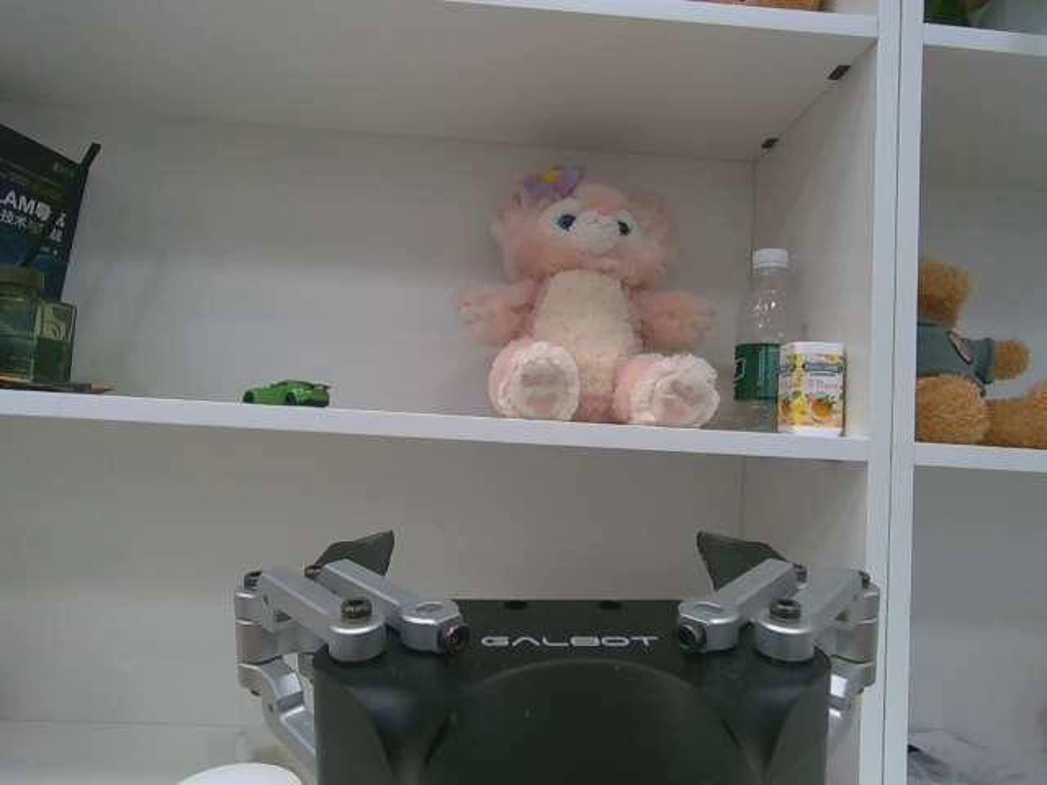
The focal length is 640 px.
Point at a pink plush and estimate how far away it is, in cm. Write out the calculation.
Location: (579, 322)
Edge pixels: (467, 288), (701, 301)
Size in pixels = sqrt((701 - 467)^2 + (301 - 288)^2) = 234 px
True size: about 22.7 cm
Depth = focal length * true size / size in pixels = 640 * 22.7 / 234 = 62.1 cm
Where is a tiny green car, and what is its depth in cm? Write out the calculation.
Location: (282, 393)
Edge pixels: (246, 391), (328, 394)
Size in pixels = sqrt((328 - 246)^2 + (394 - 391)^2) = 82 px
True size: about 7.5 cm
Depth = focal length * true size / size in pixels = 640 * 7.5 / 82 = 58.5 cm
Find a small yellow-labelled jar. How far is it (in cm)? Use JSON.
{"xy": [812, 367], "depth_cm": 53.6}
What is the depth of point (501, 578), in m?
0.714
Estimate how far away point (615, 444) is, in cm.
49.0
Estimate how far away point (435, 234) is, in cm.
72.9
